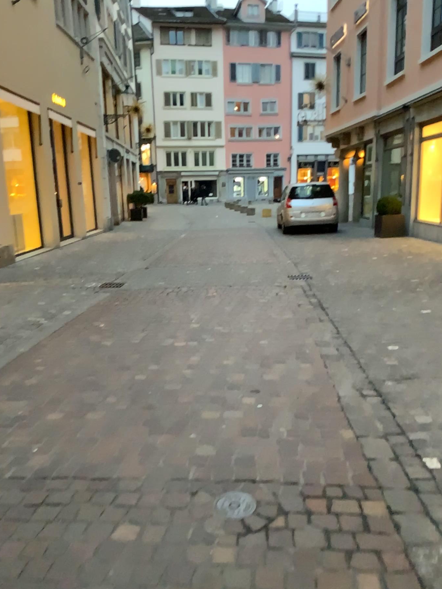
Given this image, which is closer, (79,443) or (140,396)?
(79,443)

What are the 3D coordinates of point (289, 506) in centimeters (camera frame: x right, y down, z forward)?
(29, 88, 214)

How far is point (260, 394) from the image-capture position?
334 cm

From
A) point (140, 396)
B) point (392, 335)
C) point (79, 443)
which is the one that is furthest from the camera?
point (392, 335)

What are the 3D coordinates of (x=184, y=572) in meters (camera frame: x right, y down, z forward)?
(-0.12, 0.95, 1.76)

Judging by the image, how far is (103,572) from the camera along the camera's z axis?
5.83 feet

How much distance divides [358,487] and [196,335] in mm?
2533

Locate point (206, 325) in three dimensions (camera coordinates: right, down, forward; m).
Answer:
(-0.14, 0.30, 4.91)

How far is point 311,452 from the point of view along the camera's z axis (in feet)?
8.47

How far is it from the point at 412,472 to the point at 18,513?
1753 millimetres

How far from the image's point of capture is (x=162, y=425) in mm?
2907

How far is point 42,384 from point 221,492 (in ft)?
6.20

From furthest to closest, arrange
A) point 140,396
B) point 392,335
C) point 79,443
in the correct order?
point 392,335 → point 140,396 → point 79,443

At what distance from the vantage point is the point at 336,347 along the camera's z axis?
422 cm

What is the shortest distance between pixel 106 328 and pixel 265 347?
1.63 metres

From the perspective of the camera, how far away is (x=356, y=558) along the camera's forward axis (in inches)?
72.4

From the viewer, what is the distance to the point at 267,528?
2.00 m

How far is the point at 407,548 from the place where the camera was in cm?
189

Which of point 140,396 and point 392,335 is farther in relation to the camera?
point 392,335

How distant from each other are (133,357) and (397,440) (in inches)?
85.4

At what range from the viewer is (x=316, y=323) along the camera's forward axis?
16.1ft

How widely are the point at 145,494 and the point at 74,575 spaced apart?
51 centimetres
